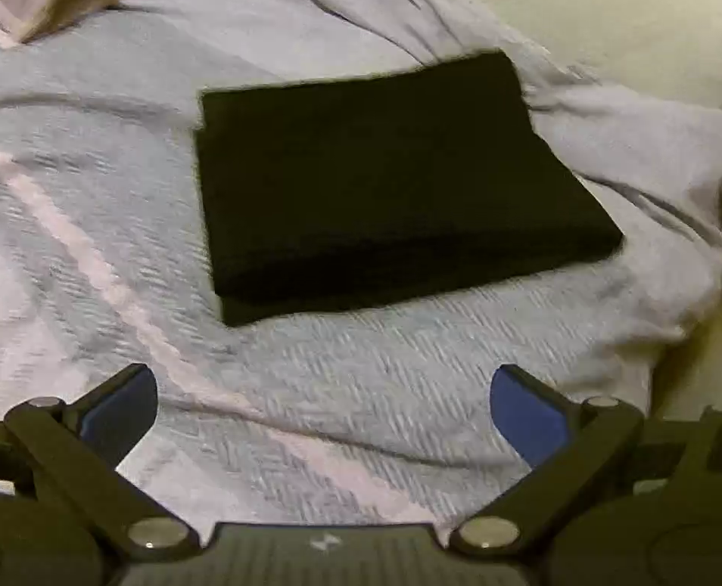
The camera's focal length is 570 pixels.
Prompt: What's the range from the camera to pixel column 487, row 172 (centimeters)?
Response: 49.5

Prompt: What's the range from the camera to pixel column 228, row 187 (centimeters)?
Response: 44.1

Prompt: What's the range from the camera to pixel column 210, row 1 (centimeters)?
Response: 66.3

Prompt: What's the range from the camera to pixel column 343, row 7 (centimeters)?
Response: 64.7

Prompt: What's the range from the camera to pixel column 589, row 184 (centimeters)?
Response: 53.8

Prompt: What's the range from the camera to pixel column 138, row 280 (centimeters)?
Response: 42.4

